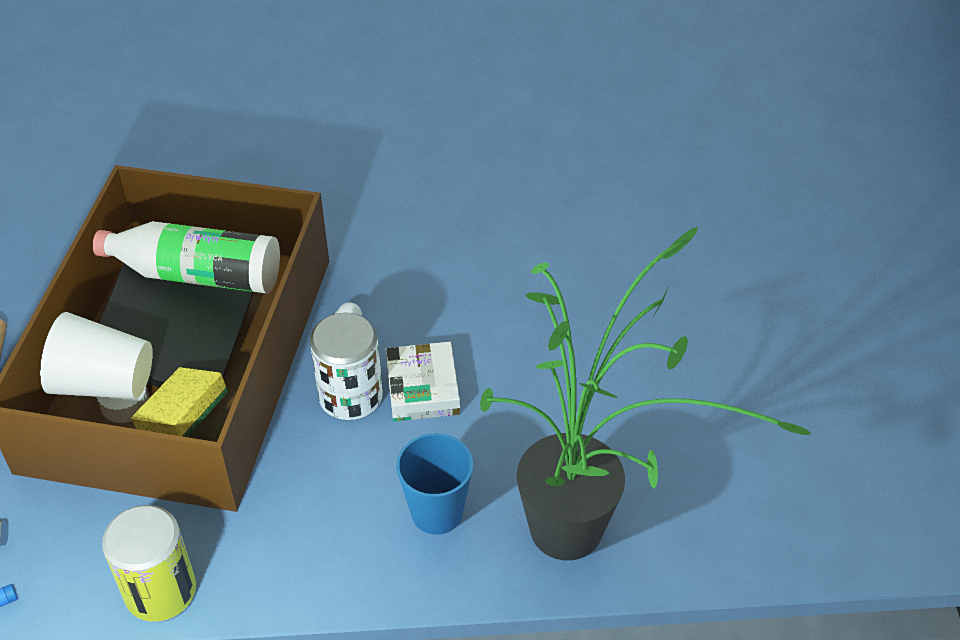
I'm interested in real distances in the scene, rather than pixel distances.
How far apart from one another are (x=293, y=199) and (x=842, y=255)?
0.694 meters

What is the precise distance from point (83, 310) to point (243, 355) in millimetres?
198

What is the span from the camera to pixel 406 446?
1.383m

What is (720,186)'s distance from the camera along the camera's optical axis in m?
1.771

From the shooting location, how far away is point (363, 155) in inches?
71.36

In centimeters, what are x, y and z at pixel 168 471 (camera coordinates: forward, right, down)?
(140.2, -32.9, 16.0)

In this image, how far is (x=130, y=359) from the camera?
55.80 inches

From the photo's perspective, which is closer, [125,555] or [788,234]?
[125,555]

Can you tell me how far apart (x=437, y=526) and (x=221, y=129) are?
72.9 centimetres

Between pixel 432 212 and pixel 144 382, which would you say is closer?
pixel 144 382

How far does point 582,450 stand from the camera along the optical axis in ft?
3.918

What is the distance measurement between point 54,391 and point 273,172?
0.486 meters

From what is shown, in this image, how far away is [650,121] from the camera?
6.094ft

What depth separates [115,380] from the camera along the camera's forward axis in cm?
141.7

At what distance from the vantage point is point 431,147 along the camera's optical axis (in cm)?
182.3

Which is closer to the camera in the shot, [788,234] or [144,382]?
[144,382]

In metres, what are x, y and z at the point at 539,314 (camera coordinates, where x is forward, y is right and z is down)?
(1.623, 0.073, -0.007)
